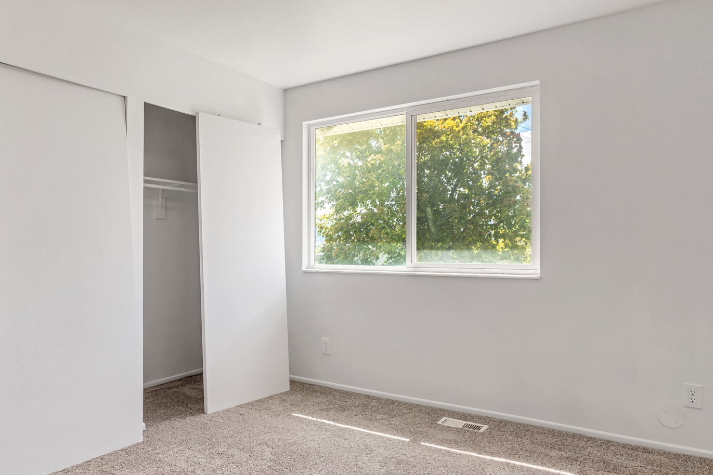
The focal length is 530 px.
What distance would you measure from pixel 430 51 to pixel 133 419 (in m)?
3.02

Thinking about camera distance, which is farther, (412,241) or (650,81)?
(412,241)

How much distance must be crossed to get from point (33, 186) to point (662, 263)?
3332 mm

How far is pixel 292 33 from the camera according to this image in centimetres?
332

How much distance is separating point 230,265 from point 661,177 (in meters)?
2.70

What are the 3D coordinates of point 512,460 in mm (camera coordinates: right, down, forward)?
(811, 1174, 2843)

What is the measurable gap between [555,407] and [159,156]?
136 inches

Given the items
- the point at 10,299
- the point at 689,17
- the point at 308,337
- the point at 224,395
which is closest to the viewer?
the point at 10,299

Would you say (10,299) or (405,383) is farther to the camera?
(405,383)

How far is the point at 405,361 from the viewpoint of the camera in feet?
12.6

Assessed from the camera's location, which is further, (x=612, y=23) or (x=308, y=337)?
(x=308, y=337)

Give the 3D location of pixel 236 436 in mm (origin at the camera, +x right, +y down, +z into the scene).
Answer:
(-722, 1192, 3097)

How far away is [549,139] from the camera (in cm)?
337

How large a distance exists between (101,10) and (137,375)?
2.11m

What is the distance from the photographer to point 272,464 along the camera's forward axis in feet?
8.88

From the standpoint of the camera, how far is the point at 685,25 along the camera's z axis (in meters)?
2.98

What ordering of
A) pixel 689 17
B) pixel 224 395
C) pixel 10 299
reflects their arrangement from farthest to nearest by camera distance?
pixel 224 395 → pixel 689 17 → pixel 10 299

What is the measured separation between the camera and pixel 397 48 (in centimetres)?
363

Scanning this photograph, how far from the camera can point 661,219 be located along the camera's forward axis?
9.90ft

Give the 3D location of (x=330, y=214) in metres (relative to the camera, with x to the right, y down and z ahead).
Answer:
(-0.22, -0.18, 4.35)

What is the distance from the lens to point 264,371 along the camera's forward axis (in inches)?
156

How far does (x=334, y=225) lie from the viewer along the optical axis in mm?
4322

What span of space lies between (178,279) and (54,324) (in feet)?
6.08
